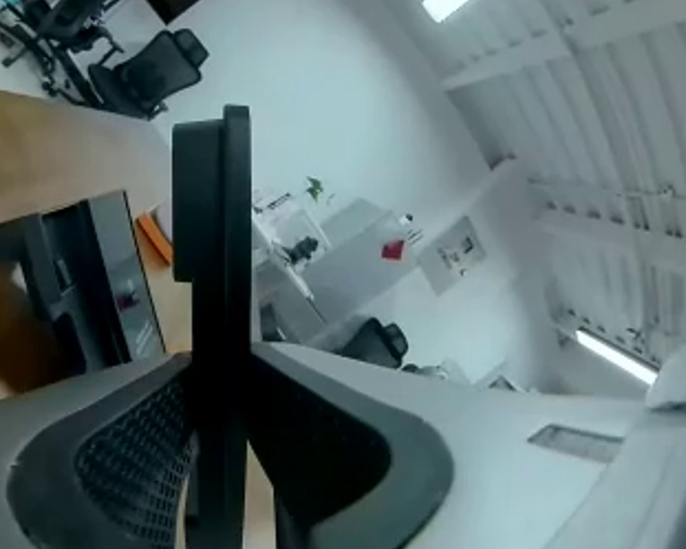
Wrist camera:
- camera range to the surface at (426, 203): 282.3 cm
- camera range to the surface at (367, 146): 251.8 cm
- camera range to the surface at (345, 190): 258.0 cm
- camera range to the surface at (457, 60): 242.0 cm
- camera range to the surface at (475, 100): 267.3 cm
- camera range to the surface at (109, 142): 43.6 cm
